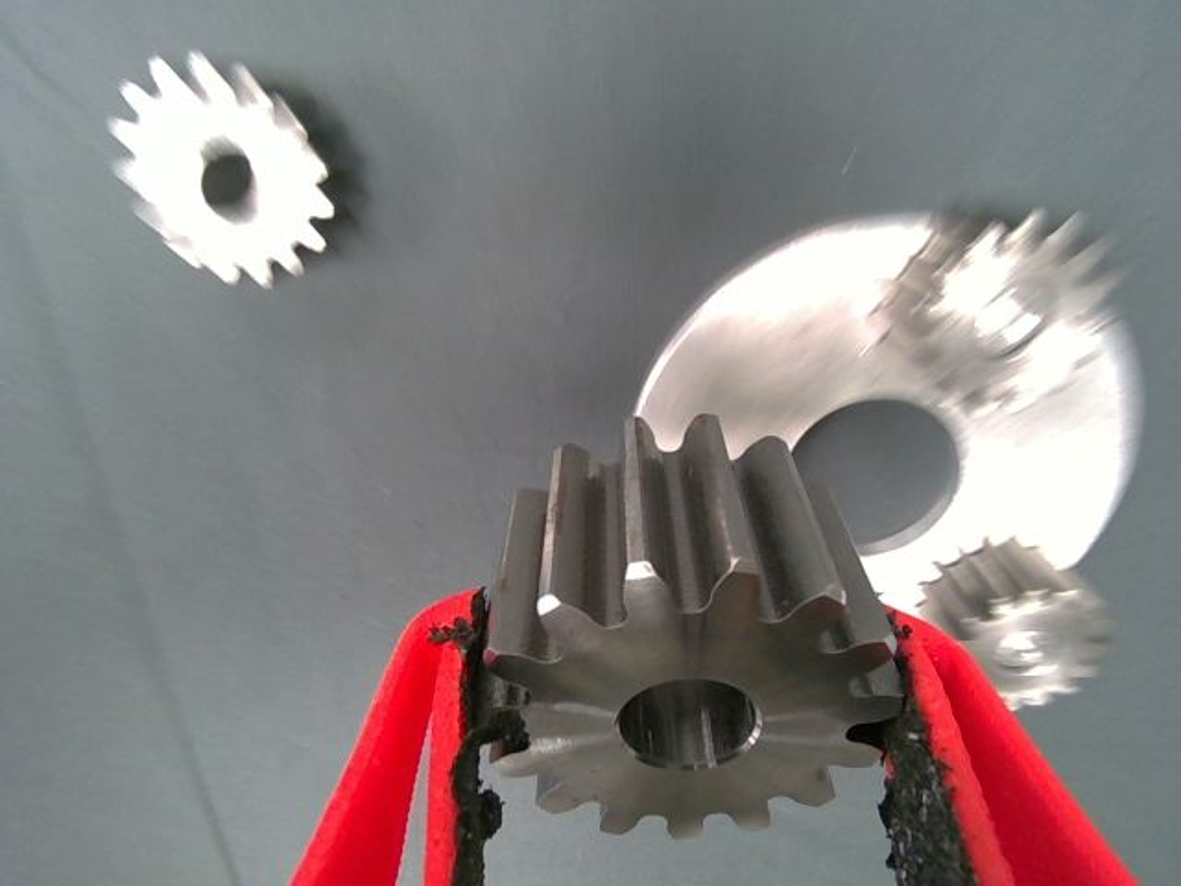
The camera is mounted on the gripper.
gripper aperture needed for the chunky-toothed steel larger gear seen at column 691, row 628?
1. 4.3 cm
2. 1.9 cm
3. 9.3 cm
4. 0.9 cm
-> 1. 4.3 cm
Give me the depth of the smaller gear seen at column 211, row 124.
1. 16.3 cm
2. 32.0 cm
-> 1. 16.3 cm
Estimate depth: the chunky-toothed steel larger gear seen at column 691, row 628.
1. 14.8 cm
2. 7.4 cm
3. 3.7 cm
-> 2. 7.4 cm
